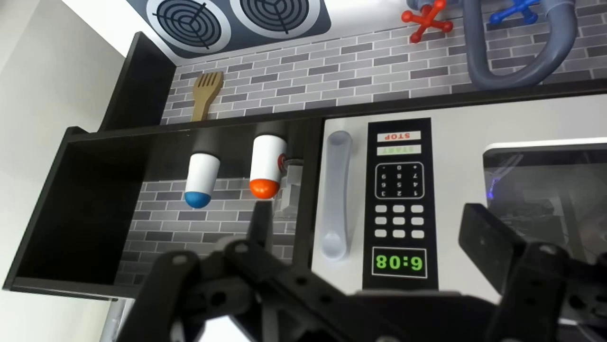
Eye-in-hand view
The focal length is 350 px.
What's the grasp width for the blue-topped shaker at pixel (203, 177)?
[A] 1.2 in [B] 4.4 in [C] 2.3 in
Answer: [A] 1.2 in
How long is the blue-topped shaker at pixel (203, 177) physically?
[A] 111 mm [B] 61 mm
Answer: [B] 61 mm
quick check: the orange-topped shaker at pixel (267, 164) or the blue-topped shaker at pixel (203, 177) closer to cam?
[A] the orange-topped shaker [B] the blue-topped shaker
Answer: [A] the orange-topped shaker
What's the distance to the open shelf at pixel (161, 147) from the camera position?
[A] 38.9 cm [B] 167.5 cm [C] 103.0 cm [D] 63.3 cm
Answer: [A] 38.9 cm
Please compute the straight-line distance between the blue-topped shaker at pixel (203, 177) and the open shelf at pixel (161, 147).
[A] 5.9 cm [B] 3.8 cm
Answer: [A] 5.9 cm
